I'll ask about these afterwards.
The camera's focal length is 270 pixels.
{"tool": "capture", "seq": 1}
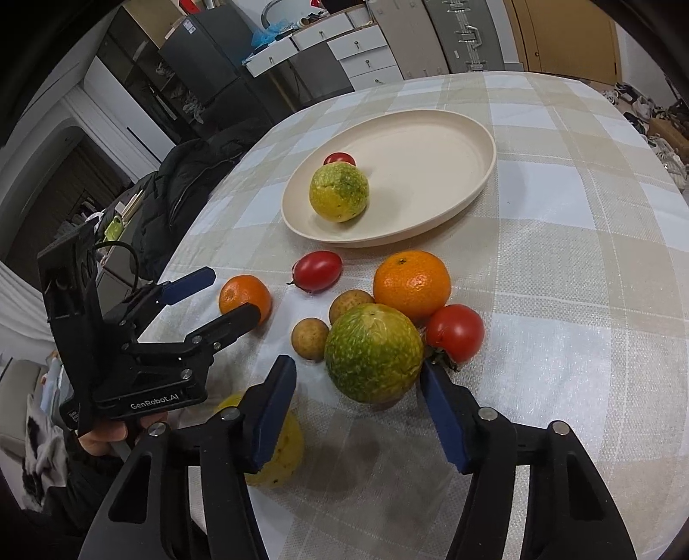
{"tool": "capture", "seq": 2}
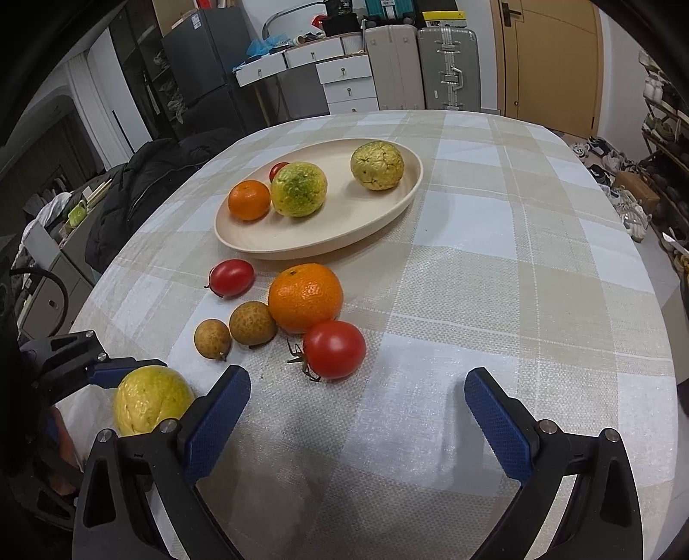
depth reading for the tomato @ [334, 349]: 127 millimeters
